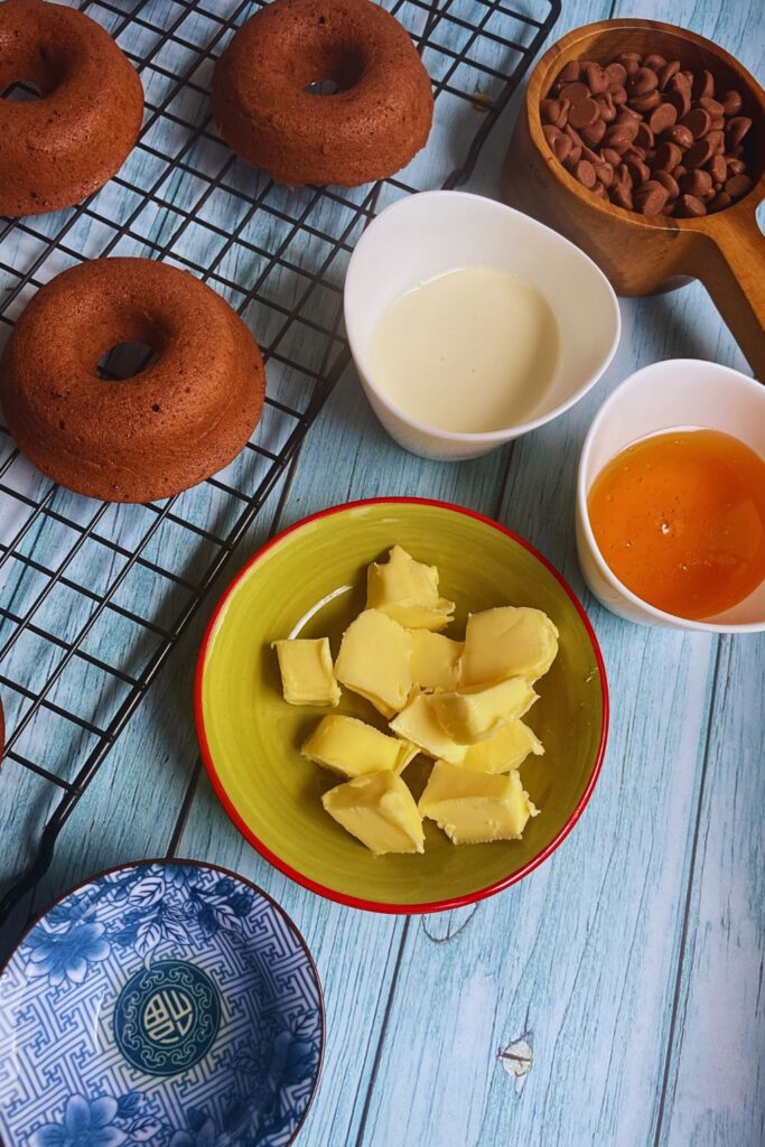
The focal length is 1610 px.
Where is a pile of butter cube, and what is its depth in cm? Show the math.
Position in the image: (423, 711)
Opposite edges: (398, 546), (453, 842)
Apparent size = √((453 − 398)² + (842 − 546)²) = 301 px
Physical size ≈ 8.7 cm
Depth = focal length × physical size ÷ apparent size = 1610 × 8.7 ÷ 301 = 46.5 cm
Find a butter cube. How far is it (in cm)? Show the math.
Position in the image: (476, 804)
Opposite edges: (423, 793), (534, 816)
Apparent size = √((534 − 423)² + (816 − 793)²) = 113 px
Physical size ≈ 3.2 cm
Depth = focal length × physical size ÷ apparent size = 1610 × 3.2 ÷ 113 = 45.6 cm
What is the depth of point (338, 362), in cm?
50.7
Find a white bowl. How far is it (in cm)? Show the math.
Position in the image: (493, 244)
Opposite edges: (353, 251), (613, 354)
Apparent size = √((613 − 353)² + (354 − 251)²) = 280 px
Physical size ≈ 8.5 cm
Depth = focal length × physical size ÷ apparent size = 1610 × 8.5 ÷ 280 = 48.9 cm
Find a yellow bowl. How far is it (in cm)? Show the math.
Position in the image: (278, 728)
Opposite edges: (246, 567), (542, 859)
Apparent size = √((542 − 246)² + (859 − 567)²) = 416 px
Physical size ≈ 12.2 cm
Depth = focal length × physical size ÷ apparent size = 1610 × 12.2 ÷ 416 = 47.2 cm
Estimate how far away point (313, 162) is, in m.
0.503
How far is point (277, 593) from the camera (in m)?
0.475
